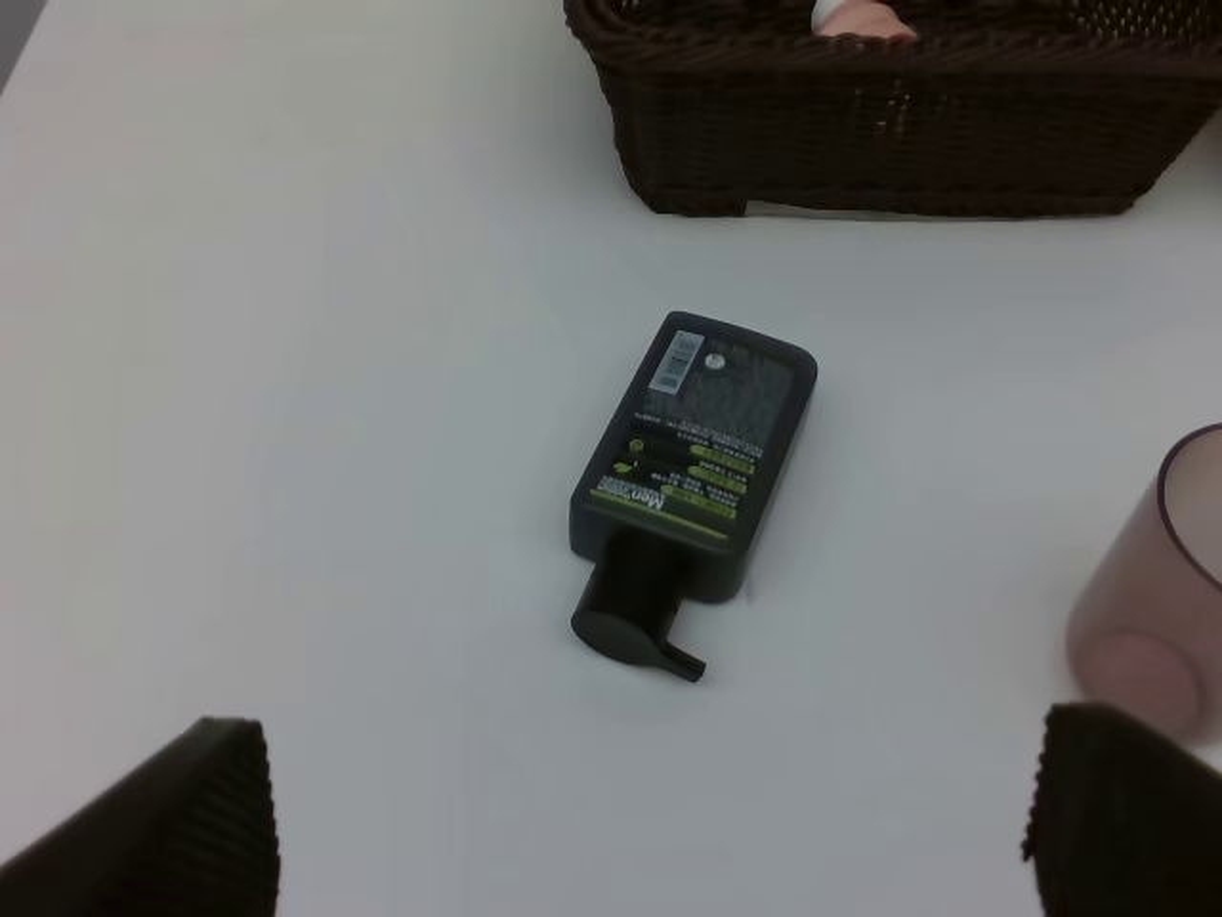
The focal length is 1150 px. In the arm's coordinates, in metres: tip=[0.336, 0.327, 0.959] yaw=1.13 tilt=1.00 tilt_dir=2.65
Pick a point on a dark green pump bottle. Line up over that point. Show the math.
Dark green pump bottle: at (697, 459)
Where the gripper would land: below the picture
Offset right in the picture ≈ 0.041 m
Offset up in the picture ≈ 0.187 m
Picture right, in the arm's axes = (cos(yaw), sin(yaw)) = (cos(1.13), sin(1.13)) = (0.427, 0.904)
Picture up, in the arm's axes = (-sin(yaw), cos(yaw)) = (-0.904, 0.427)
Move = offset right × picture right + offset up × picture up = 0.041 × (0.427, 0.904) + 0.187 × (-0.904, 0.427) = (-0.152, 0.117) m
New position = tip + move = (0.336, 0.327) + (-0.152, 0.117) = (0.184, 0.444) m
Length of the move = √((-0.152)² + 0.117²) = 0.192 m
Lined up before moving (within 0.02 m)? 0.192 ≥ 0.02, so no
